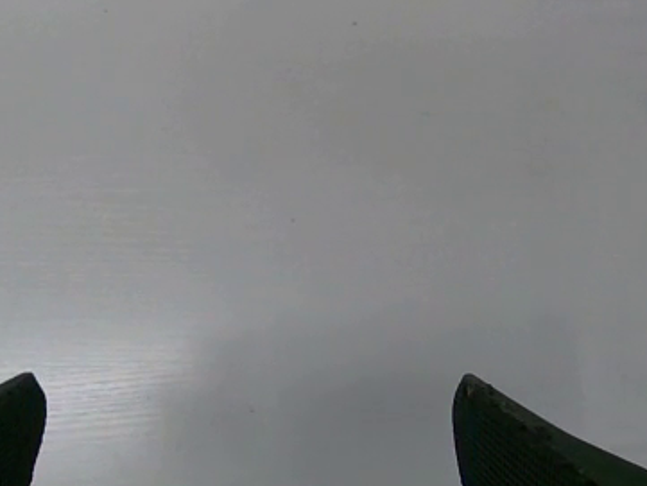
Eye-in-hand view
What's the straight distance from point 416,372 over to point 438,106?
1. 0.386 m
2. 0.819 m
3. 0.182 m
3

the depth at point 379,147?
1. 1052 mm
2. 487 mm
2

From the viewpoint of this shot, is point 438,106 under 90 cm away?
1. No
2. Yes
2

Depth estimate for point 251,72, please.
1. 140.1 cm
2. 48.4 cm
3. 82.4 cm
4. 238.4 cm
2

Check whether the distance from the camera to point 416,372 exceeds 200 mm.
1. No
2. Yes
2

